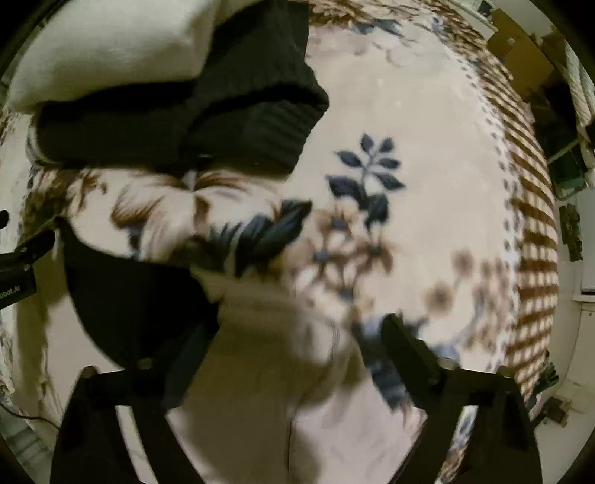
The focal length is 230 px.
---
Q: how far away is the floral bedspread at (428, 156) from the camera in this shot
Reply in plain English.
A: 19.6 centimeters or so.
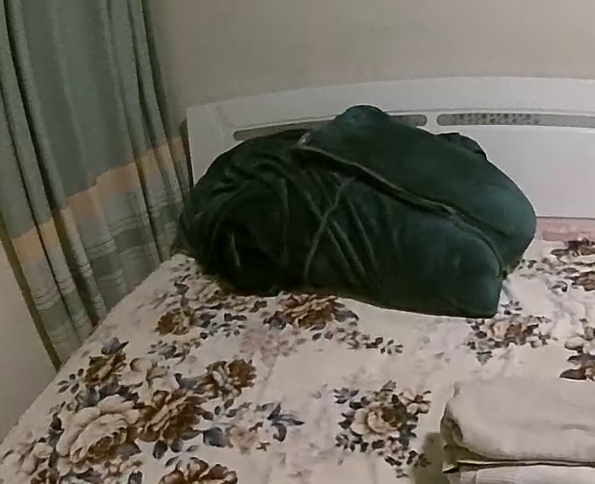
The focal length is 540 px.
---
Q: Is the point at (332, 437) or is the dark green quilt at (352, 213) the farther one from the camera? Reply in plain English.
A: It would be the dark green quilt at (352, 213).
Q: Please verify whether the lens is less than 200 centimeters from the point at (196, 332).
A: Yes.
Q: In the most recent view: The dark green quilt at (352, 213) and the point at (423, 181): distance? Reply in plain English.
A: Straight line: 18.9 centimeters.
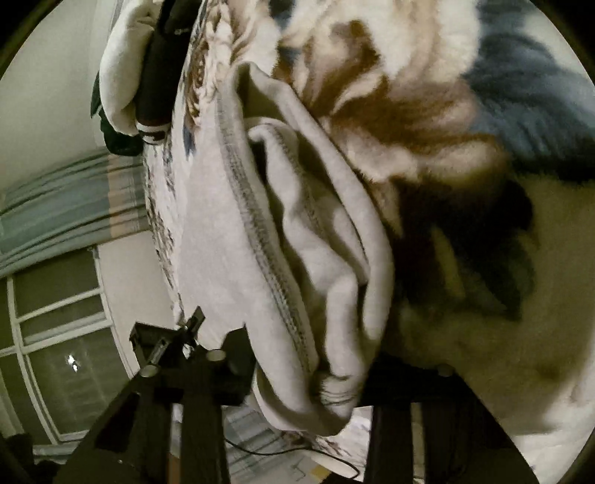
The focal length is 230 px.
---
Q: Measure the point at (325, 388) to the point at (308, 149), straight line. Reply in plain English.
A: Roughly 9.6 centimeters in a straight line.
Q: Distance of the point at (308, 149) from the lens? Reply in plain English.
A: 9.3 centimeters, roughly.
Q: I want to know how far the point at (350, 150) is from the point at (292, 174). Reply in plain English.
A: I'd say 2.9 centimeters.
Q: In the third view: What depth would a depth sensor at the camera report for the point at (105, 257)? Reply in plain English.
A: I'd say 115.8 centimeters.
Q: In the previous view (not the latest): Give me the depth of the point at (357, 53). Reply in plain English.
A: Approximately 153.0 centimeters.
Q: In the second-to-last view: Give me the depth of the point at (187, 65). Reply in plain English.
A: Depth: 173.2 centimeters.
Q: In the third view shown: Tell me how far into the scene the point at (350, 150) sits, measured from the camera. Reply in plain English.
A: Roughly 8.6 centimeters from the viewpoint.
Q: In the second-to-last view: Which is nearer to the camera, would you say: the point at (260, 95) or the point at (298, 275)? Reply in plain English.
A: It looks like the point at (298, 275) is nearer.
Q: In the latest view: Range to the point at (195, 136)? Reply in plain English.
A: Maybe 22.0 centimeters.
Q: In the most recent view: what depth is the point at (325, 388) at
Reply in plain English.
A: Its depth is about 6.9 centimeters.
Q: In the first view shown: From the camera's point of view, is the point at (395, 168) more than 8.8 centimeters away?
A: Yes.
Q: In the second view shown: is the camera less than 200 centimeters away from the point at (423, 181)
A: Yes.
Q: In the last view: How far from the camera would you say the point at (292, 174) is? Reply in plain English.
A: Around 8.0 centimeters.
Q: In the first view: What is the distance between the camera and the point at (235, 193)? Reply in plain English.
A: Approximately 17.3 centimeters.
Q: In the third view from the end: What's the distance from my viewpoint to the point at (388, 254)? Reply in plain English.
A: Maybe 17.5 centimeters.
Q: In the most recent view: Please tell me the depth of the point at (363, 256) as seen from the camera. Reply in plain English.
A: Roughly 7.9 centimeters from the viewpoint.
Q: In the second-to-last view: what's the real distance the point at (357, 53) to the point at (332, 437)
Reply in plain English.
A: Straight line: 114.6 centimeters.
